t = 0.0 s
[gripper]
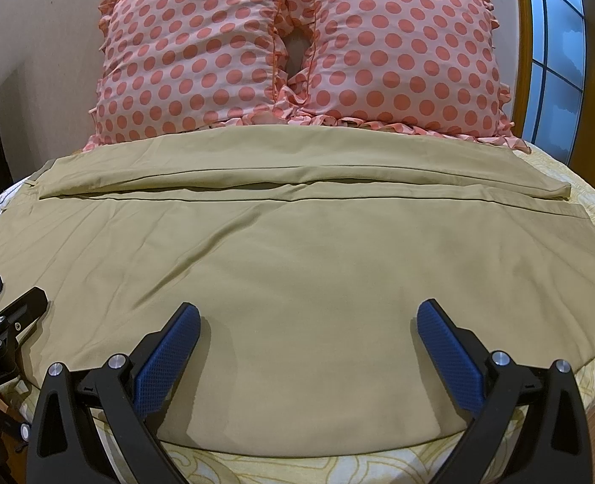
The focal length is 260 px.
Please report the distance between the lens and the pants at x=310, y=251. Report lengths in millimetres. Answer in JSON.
{"answer_mm": 154}
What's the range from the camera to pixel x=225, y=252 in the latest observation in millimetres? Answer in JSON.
{"answer_mm": 154}
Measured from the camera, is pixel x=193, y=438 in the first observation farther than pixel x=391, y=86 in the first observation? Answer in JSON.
{"answer": false}
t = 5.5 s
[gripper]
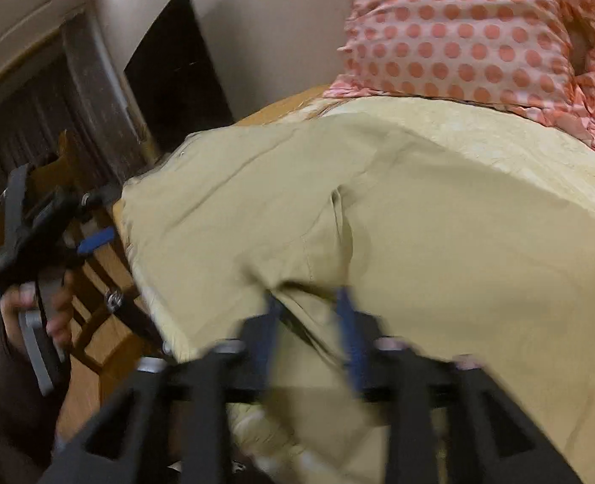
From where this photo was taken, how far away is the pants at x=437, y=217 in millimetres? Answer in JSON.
{"answer_mm": 148}
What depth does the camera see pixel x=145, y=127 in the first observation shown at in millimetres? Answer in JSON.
{"answer_mm": 408}
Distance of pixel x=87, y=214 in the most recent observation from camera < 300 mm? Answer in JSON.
{"answer": true}
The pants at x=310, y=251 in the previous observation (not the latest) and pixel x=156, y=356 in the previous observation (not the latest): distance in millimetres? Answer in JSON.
{"answer_mm": 104}
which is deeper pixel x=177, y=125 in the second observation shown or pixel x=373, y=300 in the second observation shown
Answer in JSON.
{"answer": "pixel x=177, y=125 in the second observation shown"}
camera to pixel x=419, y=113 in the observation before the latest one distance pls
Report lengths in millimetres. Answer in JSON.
{"answer_mm": 368}
